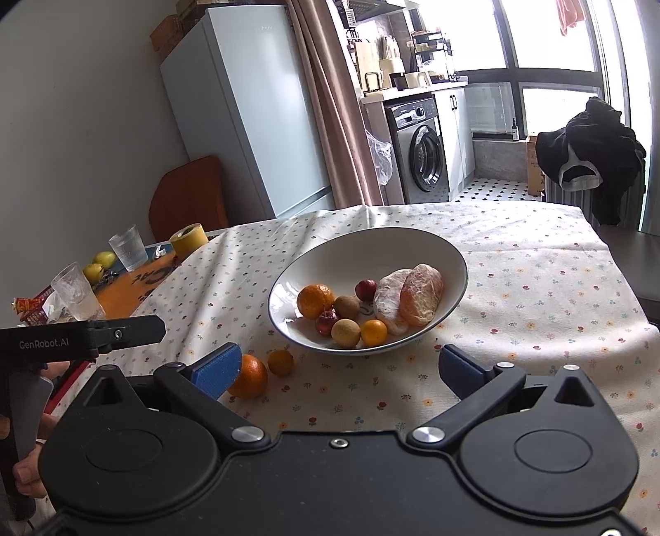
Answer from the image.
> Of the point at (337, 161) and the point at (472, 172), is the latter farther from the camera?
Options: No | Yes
Yes
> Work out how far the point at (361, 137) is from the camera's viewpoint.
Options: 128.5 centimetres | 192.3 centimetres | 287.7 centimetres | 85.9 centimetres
128.5 centimetres
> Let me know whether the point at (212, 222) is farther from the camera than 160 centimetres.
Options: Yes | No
No
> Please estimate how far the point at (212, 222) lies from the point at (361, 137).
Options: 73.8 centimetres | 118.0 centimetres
73.8 centimetres
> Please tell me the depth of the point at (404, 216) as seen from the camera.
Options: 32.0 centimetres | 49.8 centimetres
49.8 centimetres
